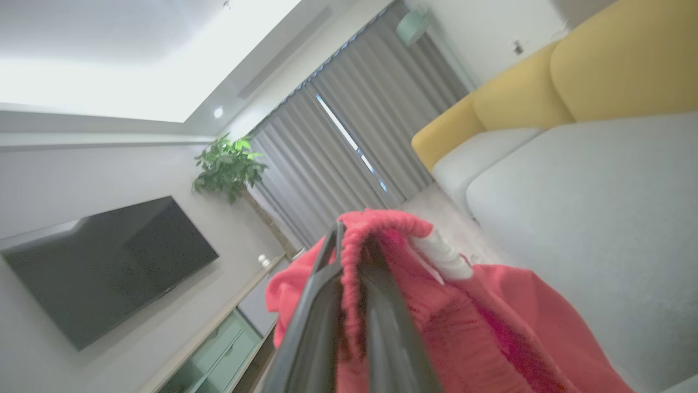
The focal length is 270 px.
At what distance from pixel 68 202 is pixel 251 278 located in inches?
60.67

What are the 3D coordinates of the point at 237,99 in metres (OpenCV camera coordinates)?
(-1.397, -1.354, 3.299)

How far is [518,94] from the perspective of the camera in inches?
60.13

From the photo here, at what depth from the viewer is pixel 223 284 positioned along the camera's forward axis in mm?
2397

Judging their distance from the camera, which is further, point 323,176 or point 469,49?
point 323,176

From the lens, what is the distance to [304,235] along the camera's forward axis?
153.53 inches

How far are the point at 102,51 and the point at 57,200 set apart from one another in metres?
1.092

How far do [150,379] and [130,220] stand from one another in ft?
3.686

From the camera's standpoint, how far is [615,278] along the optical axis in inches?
17.54

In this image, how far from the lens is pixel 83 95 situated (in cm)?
194.5

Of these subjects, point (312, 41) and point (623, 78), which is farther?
point (312, 41)

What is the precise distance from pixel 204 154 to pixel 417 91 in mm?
2598

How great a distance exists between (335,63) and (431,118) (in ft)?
4.582

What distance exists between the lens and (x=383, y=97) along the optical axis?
10.953 ft

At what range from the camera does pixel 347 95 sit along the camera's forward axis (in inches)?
133.97

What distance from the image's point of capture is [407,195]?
11.642ft

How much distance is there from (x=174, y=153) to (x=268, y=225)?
4.179 ft

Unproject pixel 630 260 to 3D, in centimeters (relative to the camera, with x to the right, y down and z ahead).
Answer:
(48.9, 9.1, 44.1)

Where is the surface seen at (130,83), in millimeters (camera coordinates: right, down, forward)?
(-1835, -1042, 2155)

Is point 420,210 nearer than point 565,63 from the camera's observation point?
No

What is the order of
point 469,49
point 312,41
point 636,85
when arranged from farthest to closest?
point 312,41 → point 469,49 → point 636,85

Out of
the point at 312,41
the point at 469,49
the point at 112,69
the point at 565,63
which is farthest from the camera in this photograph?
the point at 312,41

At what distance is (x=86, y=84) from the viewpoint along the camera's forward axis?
6.246 ft
